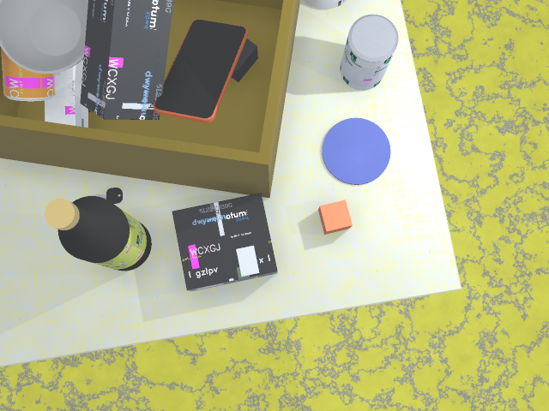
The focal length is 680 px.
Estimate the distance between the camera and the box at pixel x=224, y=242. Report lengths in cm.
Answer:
92.2 centimeters
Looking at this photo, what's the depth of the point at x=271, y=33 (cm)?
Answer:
102.0 centimeters
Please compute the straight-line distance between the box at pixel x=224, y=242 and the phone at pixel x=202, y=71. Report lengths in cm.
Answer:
23.2 centimeters
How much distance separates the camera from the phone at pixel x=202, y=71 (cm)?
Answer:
84.1 centimeters
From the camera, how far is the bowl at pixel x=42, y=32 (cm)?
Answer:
86.1 centimeters
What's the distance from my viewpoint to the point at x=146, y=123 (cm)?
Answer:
99.8 centimeters
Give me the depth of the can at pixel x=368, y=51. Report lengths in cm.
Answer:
89.0 centimeters
